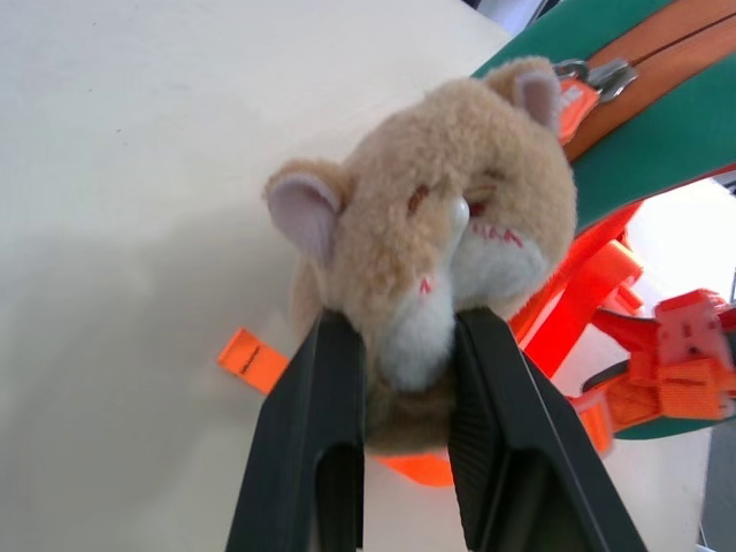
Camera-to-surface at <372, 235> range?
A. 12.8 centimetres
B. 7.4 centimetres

B

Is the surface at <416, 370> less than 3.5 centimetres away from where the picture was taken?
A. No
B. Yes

A

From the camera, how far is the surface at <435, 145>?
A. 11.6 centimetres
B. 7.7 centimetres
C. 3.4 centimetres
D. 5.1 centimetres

B

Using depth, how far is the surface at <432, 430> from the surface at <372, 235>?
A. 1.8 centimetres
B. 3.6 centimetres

B

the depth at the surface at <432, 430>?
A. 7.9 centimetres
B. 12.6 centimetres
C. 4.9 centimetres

A

